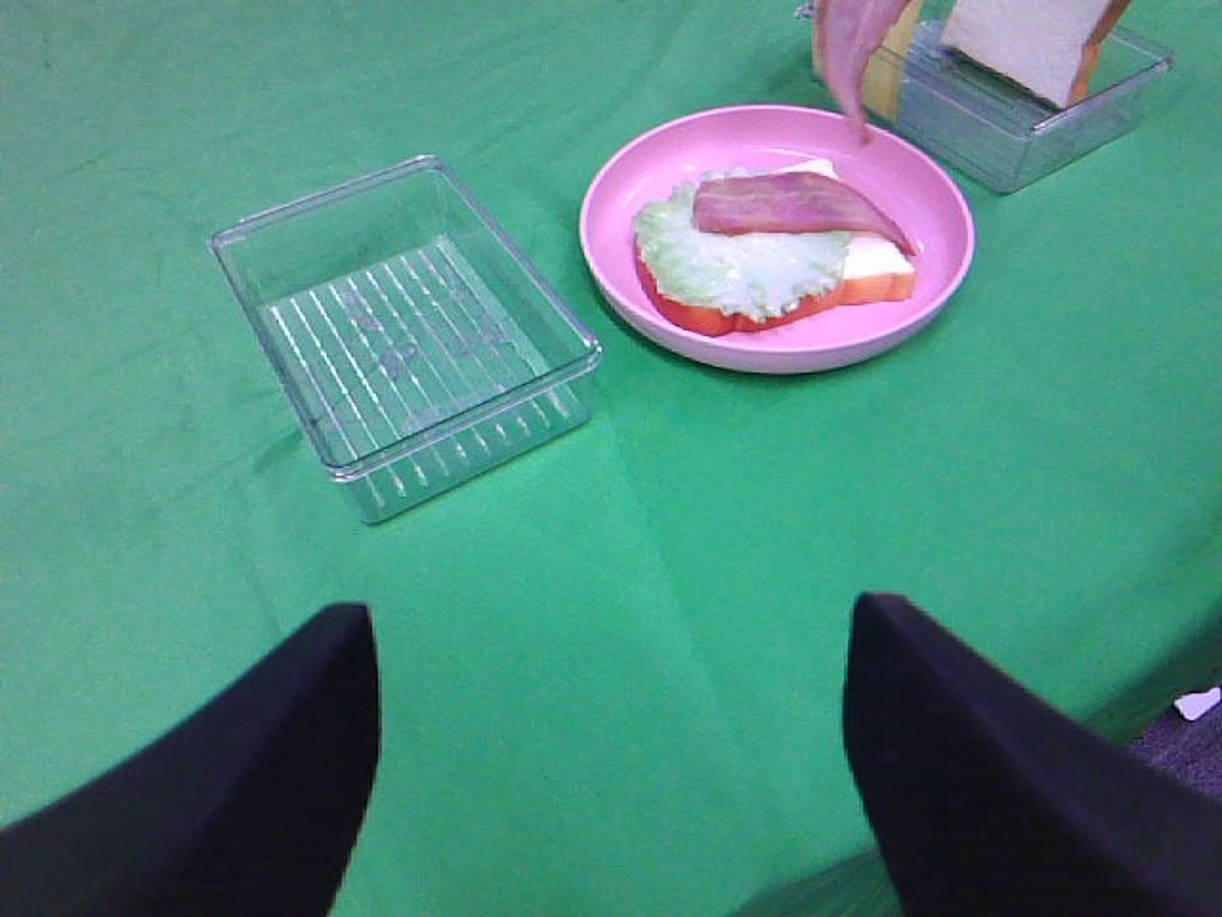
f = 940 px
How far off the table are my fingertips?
0.244 metres

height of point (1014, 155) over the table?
0.026 metres

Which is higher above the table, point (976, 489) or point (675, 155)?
point (675, 155)

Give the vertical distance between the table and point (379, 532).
0.000 metres

